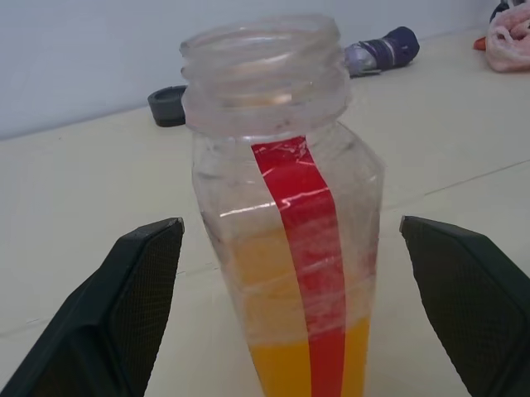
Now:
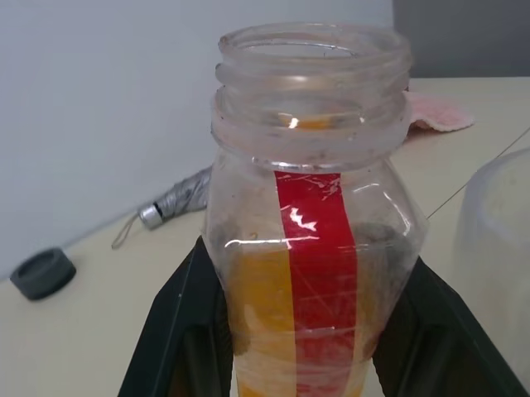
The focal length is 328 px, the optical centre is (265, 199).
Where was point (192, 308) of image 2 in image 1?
on the gripper
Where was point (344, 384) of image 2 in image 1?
on the gripper
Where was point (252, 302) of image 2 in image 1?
moved
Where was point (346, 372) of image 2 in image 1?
on the gripper
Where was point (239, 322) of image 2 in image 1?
moved
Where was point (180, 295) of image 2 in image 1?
on the gripper
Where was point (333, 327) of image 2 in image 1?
on the gripper
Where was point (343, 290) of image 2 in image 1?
on the gripper
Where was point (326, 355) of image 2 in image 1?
on the gripper
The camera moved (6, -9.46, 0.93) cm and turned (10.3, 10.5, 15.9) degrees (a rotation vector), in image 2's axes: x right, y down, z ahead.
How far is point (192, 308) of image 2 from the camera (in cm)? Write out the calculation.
Match in image 1: it moves with the camera, so can't triangulate
Depth ≈ 6.0 cm
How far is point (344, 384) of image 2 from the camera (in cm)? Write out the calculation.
Match in image 1: it moves with the camera, so can't triangulate
Depth ≈ 7.1 cm
